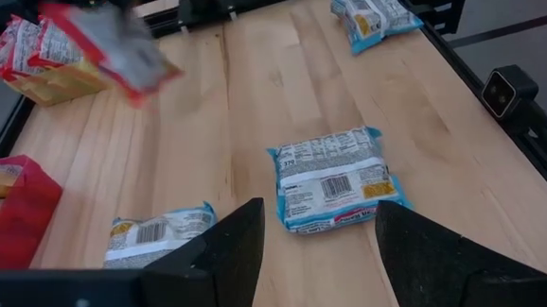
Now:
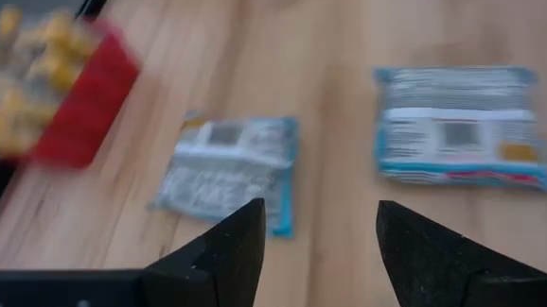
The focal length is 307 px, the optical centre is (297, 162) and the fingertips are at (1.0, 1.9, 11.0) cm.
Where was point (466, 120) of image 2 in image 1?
[337, 174]
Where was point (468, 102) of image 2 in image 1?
[337, 161]
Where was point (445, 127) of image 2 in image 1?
[325, 183]
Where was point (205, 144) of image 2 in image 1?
[134, 244]
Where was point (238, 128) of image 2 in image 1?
[163, 223]
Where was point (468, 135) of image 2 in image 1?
[342, 185]
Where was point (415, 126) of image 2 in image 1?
[304, 187]
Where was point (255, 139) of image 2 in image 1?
[179, 228]
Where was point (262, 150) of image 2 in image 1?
[187, 236]
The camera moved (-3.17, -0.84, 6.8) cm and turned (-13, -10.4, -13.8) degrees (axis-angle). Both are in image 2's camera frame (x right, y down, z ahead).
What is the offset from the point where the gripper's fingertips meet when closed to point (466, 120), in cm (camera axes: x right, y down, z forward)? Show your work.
In image 1: (337, 174)
Lens distortion: small
Corrected for the turn = (337, 174) rotated by (13, 10.4, 13.8) degrees = (401, 120)
Parallax in x = 401 - 466 = -65 px
Pixels from centre = 401 - 297 = 104 px
Depth = (focal length × move right - pixels from centre × move ahead) / parallax = (307 × (-3.17) - 104 × 6.8) / (-65) = (-973.19 - 707.2) / (-65) = -1680.39 / (-65) = 25.9 cm
Right of the camera = (x - centre x) × depth / focal length = (466 - 297) × 25.9 / 307 = 14.3 cm
Down from the camera = (y - centre y) × depth / focal length = (120 - 162) × 25.9 / 307 = -3.5 cm
Offset = (right, down, depth) - fingertips = (14.3, -3.5, 25.9) - (1.0, 1.9, 11.0) = (13.3, -5.4, 14.9) cm
Between the fingers? no
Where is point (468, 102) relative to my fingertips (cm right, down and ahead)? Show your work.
In image 1: (337, 161)
Lens distortion: small
Corrected for the turn = (337, 161) rotated by (13, 10.4, 13.8) degrees = (405, 106)
Parallax in x = 405 - 468 = -63 px
Pixels from centre = 405 - 297 = 108 px
Depth = (focal length × move right - pixels from centre × move ahead) / parallax = (307 × (-3.17) - 108 × 6.8) / (-63) = (-973.19 - 734.4) / (-63) = -1707.59 / (-63) = 27.1 cm
Right of the camera ≈ 15.3 cm
Down from the camera ≈ -5.3 cm
Offset = (right, down, depth) - fingertips = (15.3, -5.3, 27.1) - (1.0, 1.9, 11.0) = (14.3, -7.2, 16.1) cm
Between the fingers? no
